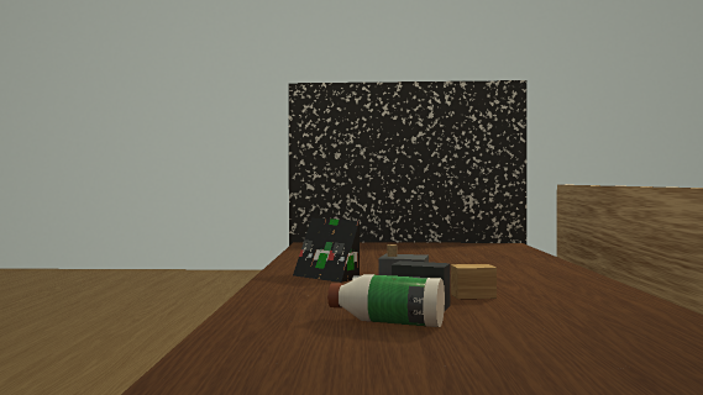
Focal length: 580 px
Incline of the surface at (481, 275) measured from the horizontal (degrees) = 90 deg
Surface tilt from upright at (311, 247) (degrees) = 27 deg
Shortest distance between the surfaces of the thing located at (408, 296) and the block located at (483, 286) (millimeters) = 134 millimetres
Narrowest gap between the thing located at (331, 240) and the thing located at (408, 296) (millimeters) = 235 millimetres
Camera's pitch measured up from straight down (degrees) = 88 deg
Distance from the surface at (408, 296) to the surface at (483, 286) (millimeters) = 215 millimetres
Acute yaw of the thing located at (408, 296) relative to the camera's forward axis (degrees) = 72 deg
